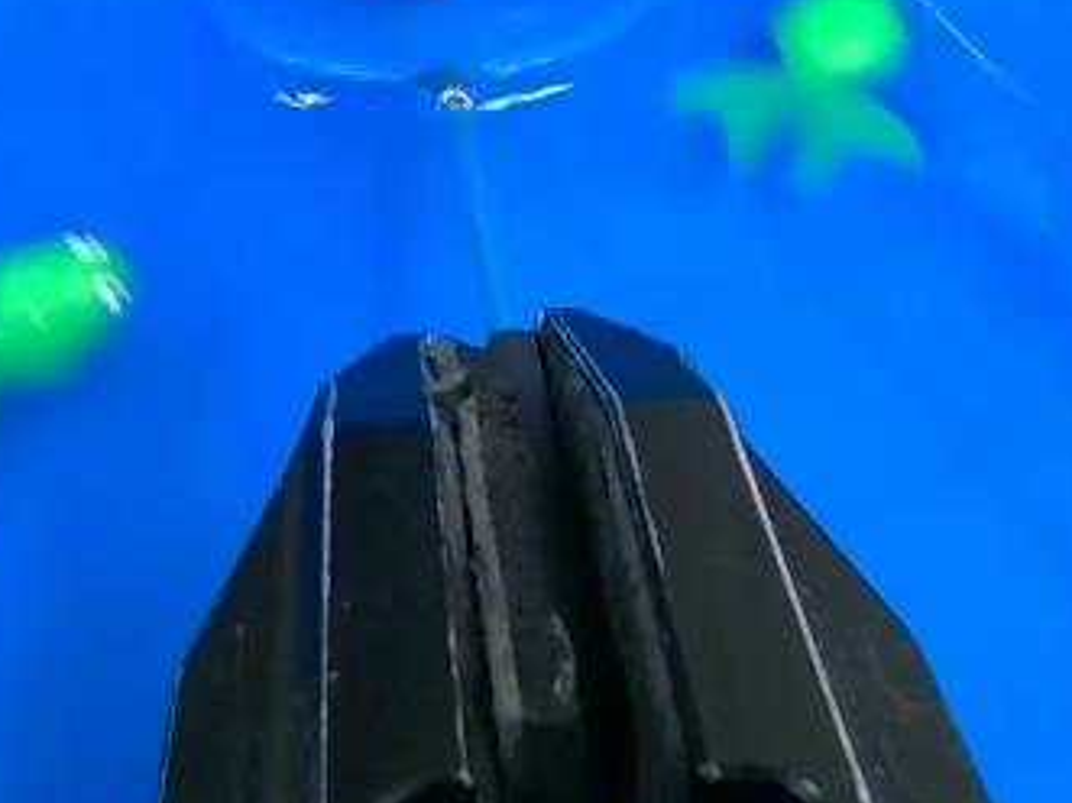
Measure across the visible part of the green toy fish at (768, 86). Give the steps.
Actual size ≈ 3.4 cm
Opposite edges: (674, 101), (898, 66)
Size in the image = √((898 - 674)² + (101 - 66)²) = 227 px
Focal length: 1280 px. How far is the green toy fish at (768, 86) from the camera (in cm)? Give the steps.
Distance from the camera = focal length × actual size / size in the image = 1280 × 3.4 / 227 = 19.2 cm
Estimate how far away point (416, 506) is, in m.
0.067
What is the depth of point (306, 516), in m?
0.067
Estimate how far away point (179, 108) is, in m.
0.198
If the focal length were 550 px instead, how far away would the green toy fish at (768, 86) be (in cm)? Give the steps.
Distance from the camera = focal length × actual size / size in the image = 550 × 3.4 / 227 = 8.2 cm
